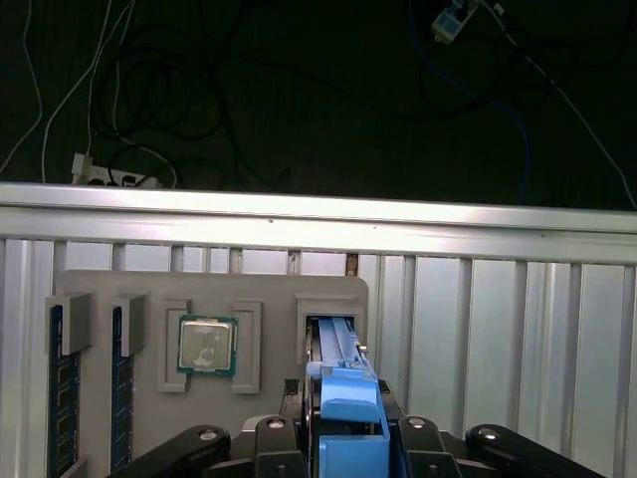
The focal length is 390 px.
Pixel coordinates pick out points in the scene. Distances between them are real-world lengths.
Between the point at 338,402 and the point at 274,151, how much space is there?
1.029m

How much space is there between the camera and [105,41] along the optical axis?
1080 mm

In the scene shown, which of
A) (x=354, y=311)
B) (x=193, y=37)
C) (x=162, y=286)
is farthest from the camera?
(x=193, y=37)

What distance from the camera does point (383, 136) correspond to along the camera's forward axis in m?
1.099

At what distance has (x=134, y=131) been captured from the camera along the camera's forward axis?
1084 millimetres

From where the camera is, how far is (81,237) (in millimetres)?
265

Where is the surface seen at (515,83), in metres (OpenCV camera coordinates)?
(0.560, -0.459, 1.110)

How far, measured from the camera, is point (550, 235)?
276 millimetres

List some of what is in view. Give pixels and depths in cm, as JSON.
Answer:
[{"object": "disk", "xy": [349, 393], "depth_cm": 11.8}, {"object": "processor chip", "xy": [207, 345], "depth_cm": 25.0}, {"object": "grey holder plate", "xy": [328, 299], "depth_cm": 25.3}]

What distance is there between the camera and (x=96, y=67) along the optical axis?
108.1cm

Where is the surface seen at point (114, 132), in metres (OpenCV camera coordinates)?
(-0.565, -0.309, 1.084)

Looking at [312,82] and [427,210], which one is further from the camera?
[312,82]

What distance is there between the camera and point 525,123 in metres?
1.115

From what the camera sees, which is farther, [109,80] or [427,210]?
[109,80]

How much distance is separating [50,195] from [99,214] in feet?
0.112

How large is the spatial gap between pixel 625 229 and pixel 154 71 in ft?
3.765

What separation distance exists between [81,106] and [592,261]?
124.1 centimetres

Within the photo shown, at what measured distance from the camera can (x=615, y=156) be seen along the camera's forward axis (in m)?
1.129
